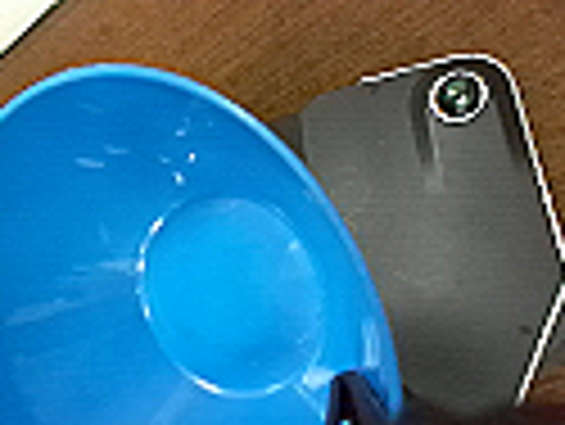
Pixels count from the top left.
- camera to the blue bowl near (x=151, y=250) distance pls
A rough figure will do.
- around 8in
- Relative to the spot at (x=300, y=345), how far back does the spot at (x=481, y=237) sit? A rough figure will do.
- around 8in
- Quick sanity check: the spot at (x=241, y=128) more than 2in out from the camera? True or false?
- true
